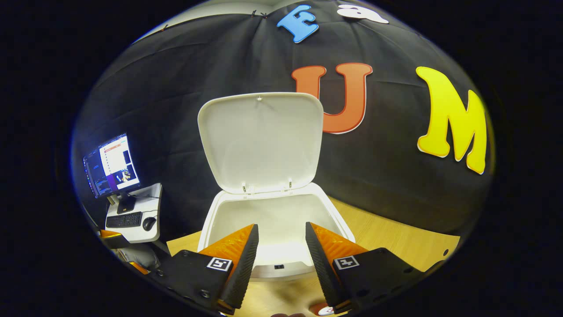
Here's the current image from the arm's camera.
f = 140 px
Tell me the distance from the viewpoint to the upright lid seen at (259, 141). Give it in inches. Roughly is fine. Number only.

8

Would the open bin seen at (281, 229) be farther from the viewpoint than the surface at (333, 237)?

Yes.

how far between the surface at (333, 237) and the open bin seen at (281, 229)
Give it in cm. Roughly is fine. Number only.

26

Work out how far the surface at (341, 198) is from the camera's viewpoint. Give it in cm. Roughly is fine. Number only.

53

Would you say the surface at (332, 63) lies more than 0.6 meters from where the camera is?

No.

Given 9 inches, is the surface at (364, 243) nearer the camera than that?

No.

